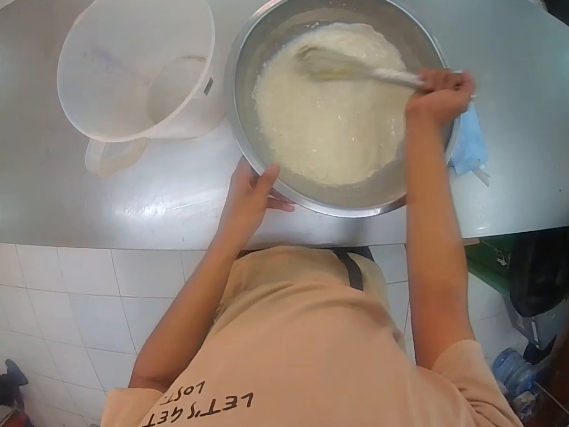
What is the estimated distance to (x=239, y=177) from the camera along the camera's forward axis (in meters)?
0.402

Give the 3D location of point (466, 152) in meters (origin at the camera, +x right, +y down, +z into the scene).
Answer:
(0.377, -0.121, 0.526)

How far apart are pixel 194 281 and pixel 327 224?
1.442 ft

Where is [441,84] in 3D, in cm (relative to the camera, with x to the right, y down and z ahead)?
(22.7, -18.1, 35.5)

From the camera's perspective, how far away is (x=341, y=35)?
483 millimetres

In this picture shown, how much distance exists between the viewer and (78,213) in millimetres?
540

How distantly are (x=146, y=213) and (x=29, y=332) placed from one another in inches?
72.64

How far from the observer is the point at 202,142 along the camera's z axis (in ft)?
1.731

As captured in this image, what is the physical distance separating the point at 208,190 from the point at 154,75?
24.5 centimetres

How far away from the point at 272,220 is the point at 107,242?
415mm

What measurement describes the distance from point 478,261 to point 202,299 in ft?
3.836

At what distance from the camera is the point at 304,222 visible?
761 mm

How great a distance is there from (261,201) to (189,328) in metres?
0.190

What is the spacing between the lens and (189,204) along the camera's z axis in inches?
21.52

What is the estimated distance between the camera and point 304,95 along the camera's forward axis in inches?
20.20

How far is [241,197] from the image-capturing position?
1.268ft

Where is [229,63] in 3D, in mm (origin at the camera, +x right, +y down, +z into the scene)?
(-76, -215, 388)

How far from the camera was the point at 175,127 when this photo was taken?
51.4 centimetres
